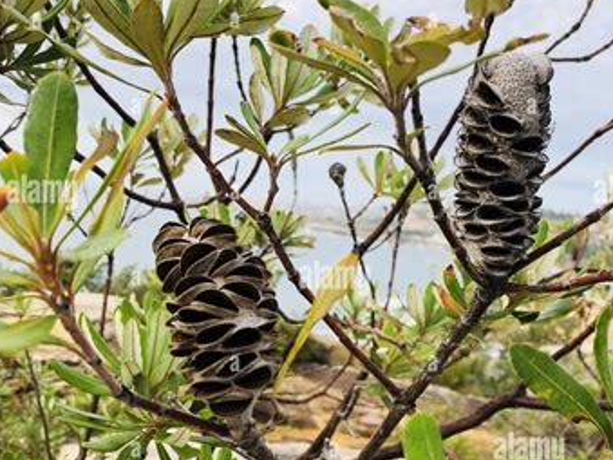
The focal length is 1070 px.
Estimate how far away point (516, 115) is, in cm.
55.8
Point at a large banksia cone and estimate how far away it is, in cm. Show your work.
Position in the image: (503, 162)
Edges: (489, 285), (514, 53)
Span in pixels = √((514 - 489)² + (285 - 53)²) = 233 px
Actual span ≈ 12.4 cm
Distance = focal length × actual span / span in pixels = 1070 × 12.4 / 233 = 56.9 cm
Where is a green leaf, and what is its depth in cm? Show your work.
Position in the image: (51, 142)
Edges: (44, 230), (55, 73)
Span in pixels = √((55 - 44)² + (230 - 73)²) = 157 px
Actual span ≈ 7.0 cm
Distance = focal length × actual span / span in pixels = 1070 × 7.0 / 157 = 47.7 cm
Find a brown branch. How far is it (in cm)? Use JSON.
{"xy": [610, 203], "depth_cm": 53.9}
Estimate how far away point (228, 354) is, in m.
0.53
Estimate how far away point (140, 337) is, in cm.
66.5
